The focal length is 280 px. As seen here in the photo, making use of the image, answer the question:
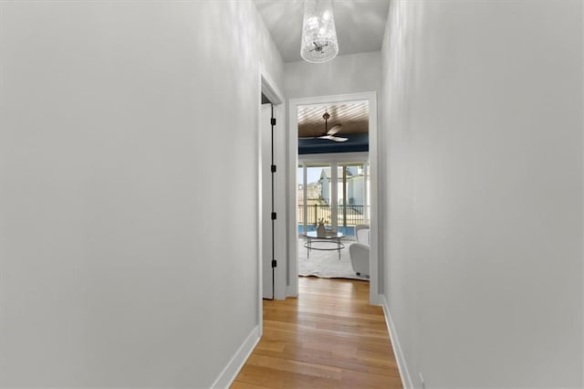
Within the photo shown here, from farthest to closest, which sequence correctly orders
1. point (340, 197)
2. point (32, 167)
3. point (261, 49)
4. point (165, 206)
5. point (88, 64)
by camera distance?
point (340, 197)
point (261, 49)
point (165, 206)
point (88, 64)
point (32, 167)

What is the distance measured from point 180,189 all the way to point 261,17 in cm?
203

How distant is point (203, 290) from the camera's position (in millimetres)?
1541

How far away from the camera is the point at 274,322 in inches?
106

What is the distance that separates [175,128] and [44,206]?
666 millimetres

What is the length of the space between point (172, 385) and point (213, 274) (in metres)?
0.56

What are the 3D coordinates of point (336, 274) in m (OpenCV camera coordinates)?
(0.70, 1.27, 4.40)

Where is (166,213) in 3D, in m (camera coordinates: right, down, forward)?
(-0.56, 0.08, 1.25)

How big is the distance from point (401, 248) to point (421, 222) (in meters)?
0.69

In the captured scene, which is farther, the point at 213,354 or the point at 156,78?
the point at 213,354

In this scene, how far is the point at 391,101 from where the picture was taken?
2400mm

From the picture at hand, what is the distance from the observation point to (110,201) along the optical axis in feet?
3.13

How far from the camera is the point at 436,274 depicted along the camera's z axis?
3.74 feet

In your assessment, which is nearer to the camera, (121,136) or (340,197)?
(121,136)

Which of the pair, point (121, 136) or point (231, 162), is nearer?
point (121, 136)

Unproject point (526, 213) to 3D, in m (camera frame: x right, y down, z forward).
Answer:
(0.47, 0.04, 0.56)

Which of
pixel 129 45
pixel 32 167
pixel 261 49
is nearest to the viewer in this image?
pixel 32 167

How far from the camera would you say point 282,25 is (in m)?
2.70

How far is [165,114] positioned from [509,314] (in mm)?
1368

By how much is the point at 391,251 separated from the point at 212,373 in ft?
5.69

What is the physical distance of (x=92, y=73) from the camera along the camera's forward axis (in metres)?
0.88

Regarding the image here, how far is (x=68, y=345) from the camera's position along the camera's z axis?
2.67 ft

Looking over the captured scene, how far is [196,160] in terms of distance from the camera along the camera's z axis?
1479 mm
